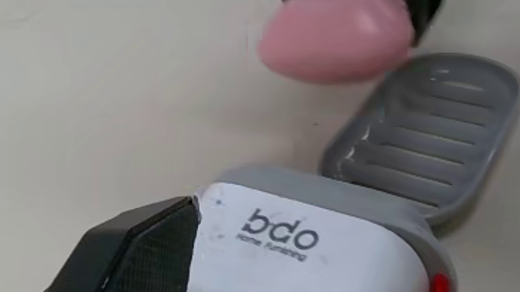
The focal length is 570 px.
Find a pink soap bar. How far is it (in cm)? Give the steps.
Pixel: (341, 29)
Endpoints: (268, 23), (406, 7)
Apparent span = √((406 - 268)² + (23 - 7)²) = 139 px
Physical span ≈ 4.3 cm
Depth = focal length · physical span / apparent span = 570 · 4.3 / 139 = 17.6 cm
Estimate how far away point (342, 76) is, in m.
0.170
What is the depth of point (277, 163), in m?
0.211
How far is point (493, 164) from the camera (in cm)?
19.5
